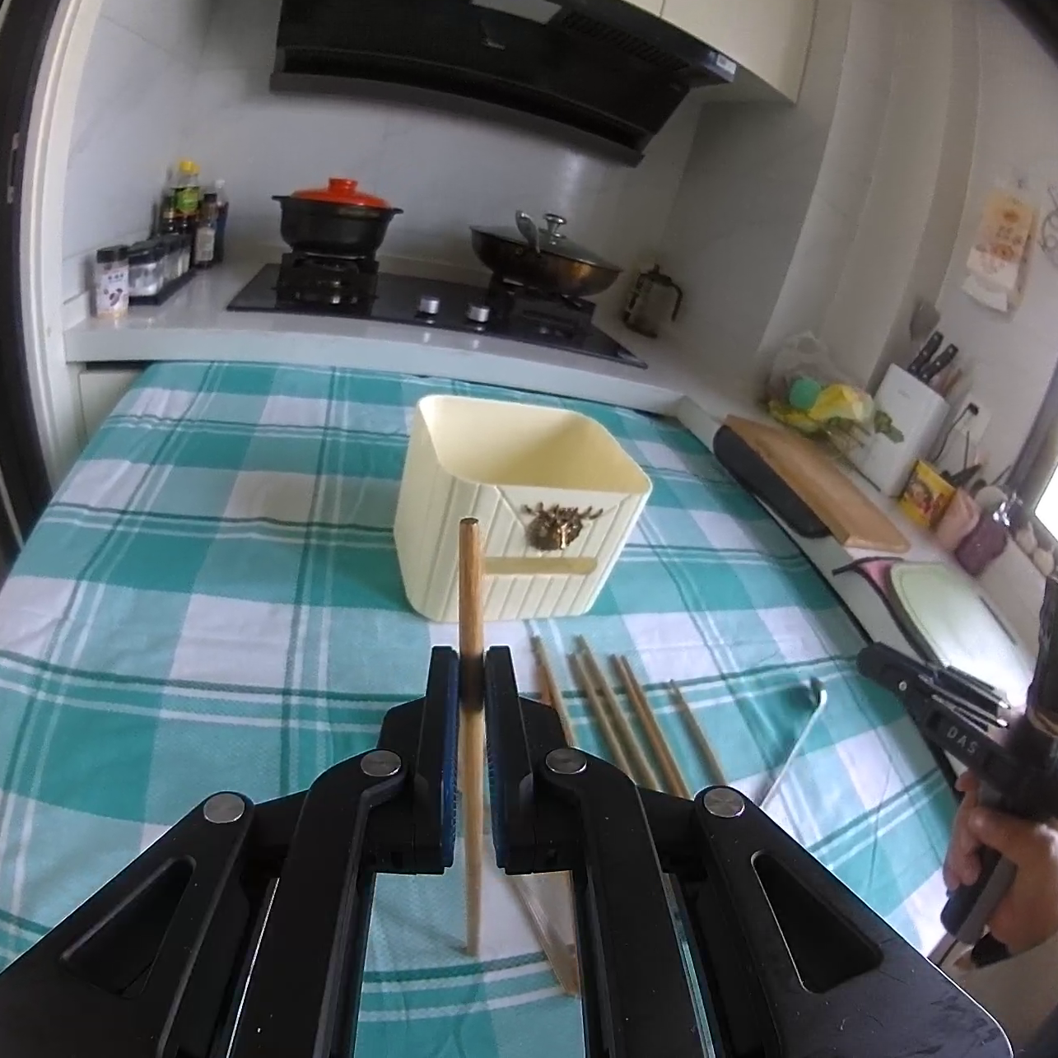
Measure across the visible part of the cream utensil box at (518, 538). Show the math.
True size: about 17.9 cm
Edge pixels: (509, 619), (534, 406)
Size in pixels = sqrt((534 - 509)^2 + (619 - 406)^2) = 214 px
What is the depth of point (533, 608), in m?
0.39
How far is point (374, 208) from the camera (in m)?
0.76
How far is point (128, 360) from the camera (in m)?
0.60
